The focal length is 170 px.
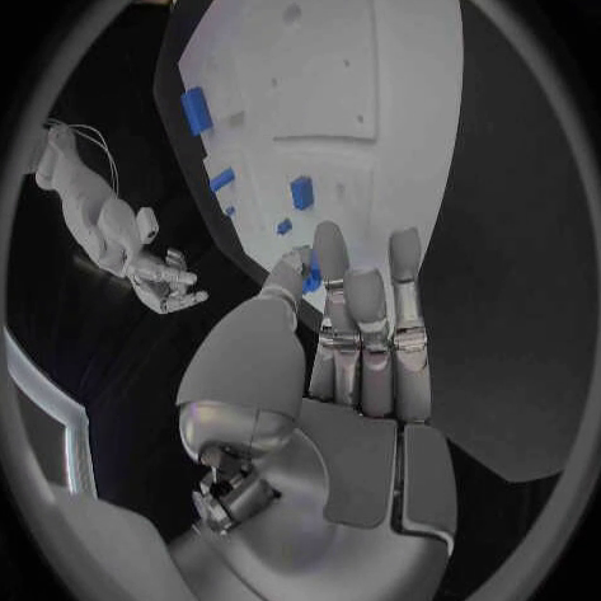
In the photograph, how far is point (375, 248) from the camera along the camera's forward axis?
15.0 centimetres

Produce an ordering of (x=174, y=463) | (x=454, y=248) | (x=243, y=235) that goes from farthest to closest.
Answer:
(x=174, y=463) > (x=243, y=235) > (x=454, y=248)

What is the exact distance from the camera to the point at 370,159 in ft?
0.344

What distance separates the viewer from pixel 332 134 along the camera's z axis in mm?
107

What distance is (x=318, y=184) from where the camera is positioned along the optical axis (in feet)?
0.482

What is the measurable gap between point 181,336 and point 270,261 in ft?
2.846

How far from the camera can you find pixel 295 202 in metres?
0.147

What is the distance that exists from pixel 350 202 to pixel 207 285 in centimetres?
104.7

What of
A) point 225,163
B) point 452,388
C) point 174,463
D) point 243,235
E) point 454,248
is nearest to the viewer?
point 454,248

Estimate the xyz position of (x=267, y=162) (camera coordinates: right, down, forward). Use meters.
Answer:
(-0.038, -0.127, 0.174)

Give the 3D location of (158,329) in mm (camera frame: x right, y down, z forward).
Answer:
(-970, 156, 953)

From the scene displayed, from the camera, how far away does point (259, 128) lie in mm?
148

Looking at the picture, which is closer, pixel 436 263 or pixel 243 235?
pixel 436 263

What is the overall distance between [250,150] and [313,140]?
98mm

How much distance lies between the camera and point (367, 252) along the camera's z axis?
15.8cm

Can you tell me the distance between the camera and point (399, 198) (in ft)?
0.355

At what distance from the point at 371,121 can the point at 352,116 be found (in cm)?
1.4

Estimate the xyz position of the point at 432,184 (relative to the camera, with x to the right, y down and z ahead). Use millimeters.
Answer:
(86, -61, 85)

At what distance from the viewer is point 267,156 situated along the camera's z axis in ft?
0.556

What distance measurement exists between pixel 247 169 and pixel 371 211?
0.564ft

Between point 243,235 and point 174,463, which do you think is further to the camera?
point 174,463

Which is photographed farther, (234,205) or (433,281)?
(234,205)

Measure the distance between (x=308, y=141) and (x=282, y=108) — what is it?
35 mm
